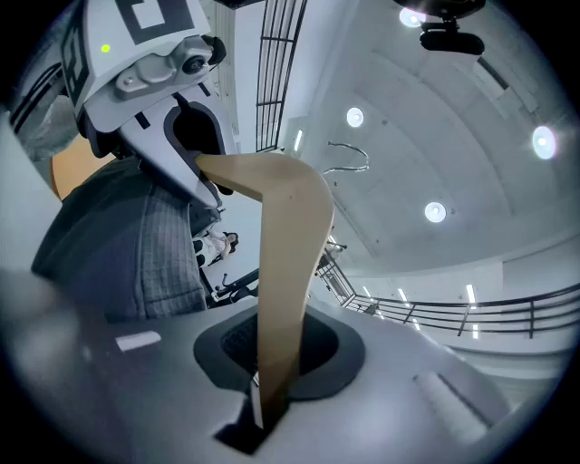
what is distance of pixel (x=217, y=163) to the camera 10 cm
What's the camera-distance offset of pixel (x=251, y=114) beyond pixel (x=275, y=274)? 255 cm
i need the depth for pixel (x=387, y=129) 289 cm
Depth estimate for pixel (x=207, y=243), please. 234 cm
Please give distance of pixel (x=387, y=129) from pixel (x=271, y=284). 499 cm
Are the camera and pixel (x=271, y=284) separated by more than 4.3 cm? Yep
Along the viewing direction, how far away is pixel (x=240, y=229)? 307 cm
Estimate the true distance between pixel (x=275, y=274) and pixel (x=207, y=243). 273 cm
